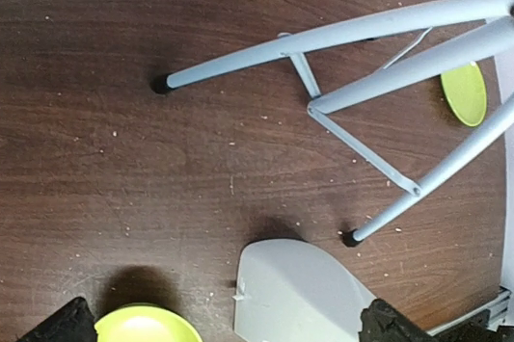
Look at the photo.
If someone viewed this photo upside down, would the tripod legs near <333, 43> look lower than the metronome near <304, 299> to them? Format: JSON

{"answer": "yes"}

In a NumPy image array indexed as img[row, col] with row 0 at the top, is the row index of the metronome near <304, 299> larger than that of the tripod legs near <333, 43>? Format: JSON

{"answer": "yes"}

